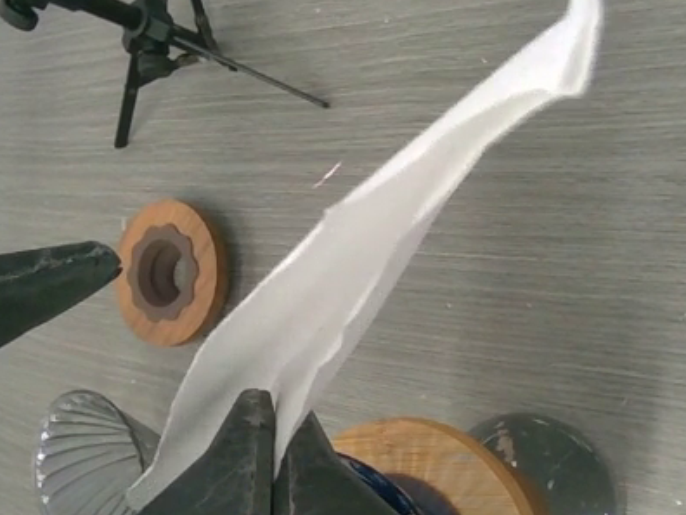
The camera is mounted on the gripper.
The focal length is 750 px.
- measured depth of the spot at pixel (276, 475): 10cm
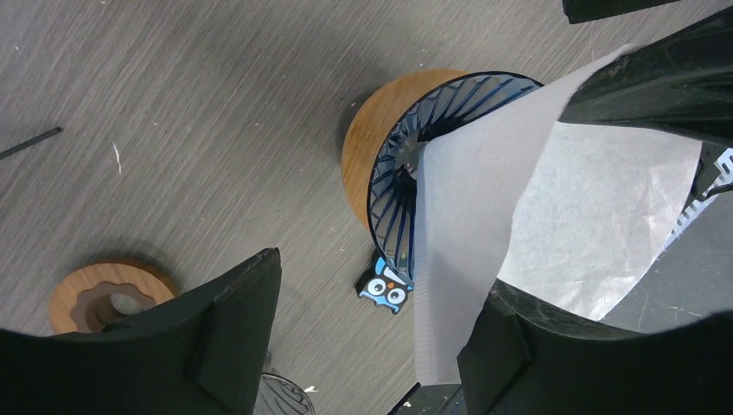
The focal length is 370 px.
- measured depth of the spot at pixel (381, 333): 40cm
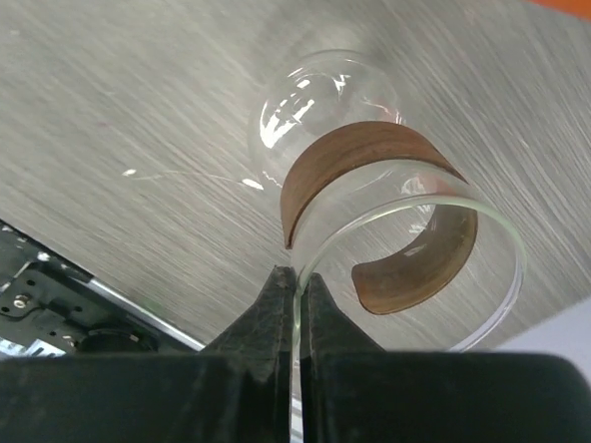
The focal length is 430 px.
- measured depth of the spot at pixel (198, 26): 24cm
